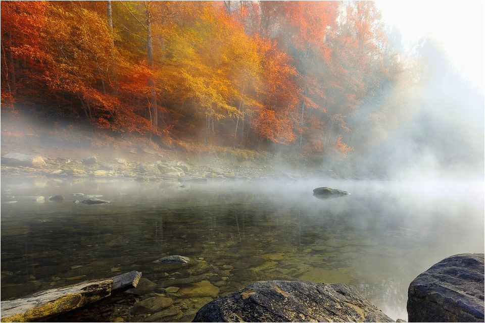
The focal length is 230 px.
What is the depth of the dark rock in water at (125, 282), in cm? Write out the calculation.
Opposite edges: (112, 283), (142, 276)
True size ≈ 38.5 cm
Size in pixels = sqrt((142 - 112)^2 + (283 - 276)^2) = 31 px
Distance from the camera = focal length * true size / size in pixels = 230 * 38.5 / 31 = 285.6 cm
